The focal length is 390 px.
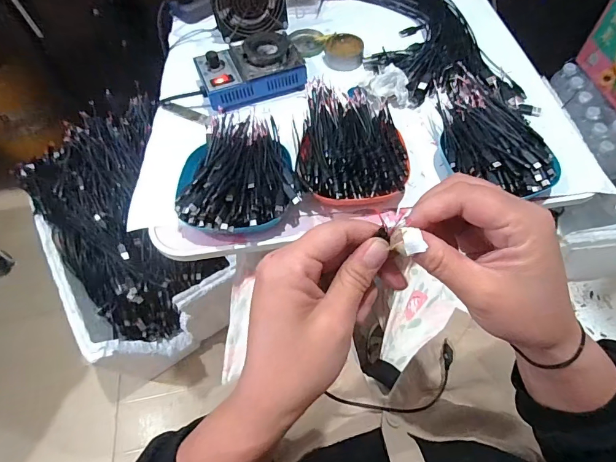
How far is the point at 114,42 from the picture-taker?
2.684 ft

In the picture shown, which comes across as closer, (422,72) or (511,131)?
(511,131)

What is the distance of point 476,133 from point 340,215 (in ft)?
0.662

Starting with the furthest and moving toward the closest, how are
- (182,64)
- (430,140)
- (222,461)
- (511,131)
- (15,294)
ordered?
(15,294) > (182,64) > (430,140) > (511,131) > (222,461)

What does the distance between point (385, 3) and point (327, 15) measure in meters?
0.118

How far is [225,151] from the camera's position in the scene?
483 mm

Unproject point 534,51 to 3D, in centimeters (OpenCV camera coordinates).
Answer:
(64.9, -51.4, 104.2)

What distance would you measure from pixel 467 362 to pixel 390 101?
0.378m

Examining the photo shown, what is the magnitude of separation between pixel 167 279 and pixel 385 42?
2.066ft

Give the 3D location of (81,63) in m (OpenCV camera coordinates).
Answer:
(-0.475, -0.356, 0.866)

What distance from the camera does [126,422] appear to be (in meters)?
0.892

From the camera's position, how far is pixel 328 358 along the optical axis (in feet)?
0.674

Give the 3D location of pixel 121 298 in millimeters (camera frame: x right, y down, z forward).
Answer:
(-371, 135, 831)

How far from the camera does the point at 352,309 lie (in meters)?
0.217

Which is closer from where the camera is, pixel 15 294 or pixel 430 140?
pixel 430 140

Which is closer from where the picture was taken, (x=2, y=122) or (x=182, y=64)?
(x=182, y=64)

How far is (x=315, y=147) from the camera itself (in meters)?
0.484

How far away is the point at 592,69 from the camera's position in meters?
0.952

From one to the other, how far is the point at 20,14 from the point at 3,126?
477 millimetres

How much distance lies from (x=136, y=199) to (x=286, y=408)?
15.57 inches

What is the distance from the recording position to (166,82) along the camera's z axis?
635 millimetres

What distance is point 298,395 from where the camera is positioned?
0.669 ft

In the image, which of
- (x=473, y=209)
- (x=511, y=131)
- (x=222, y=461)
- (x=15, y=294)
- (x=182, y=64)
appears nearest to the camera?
(x=473, y=209)
